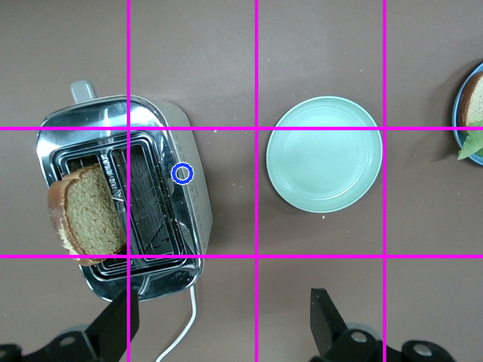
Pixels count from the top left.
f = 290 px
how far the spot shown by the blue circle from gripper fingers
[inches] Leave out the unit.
7.8
